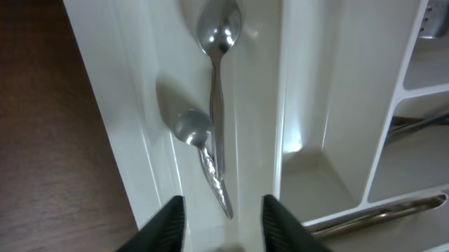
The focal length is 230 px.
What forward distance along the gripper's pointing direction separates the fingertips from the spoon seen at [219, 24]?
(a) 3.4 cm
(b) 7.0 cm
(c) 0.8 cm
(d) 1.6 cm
b
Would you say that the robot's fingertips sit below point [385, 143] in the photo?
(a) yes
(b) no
a
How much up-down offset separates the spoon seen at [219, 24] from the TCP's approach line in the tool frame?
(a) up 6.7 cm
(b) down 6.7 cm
a
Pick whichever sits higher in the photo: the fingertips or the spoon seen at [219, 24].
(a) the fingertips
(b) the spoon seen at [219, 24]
b
